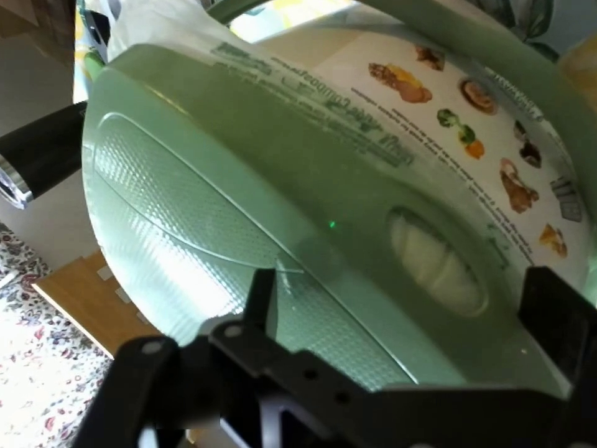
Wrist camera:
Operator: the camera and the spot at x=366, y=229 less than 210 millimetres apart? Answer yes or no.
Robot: Yes.
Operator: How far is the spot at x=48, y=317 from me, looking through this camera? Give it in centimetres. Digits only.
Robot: 140.6
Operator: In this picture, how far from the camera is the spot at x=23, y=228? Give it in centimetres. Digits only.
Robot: 146.6
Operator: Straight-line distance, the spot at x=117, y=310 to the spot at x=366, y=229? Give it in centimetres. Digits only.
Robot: 89.6
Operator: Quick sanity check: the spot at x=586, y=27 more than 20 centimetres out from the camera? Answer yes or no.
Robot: Yes.
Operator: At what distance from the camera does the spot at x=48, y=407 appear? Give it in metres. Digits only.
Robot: 1.325
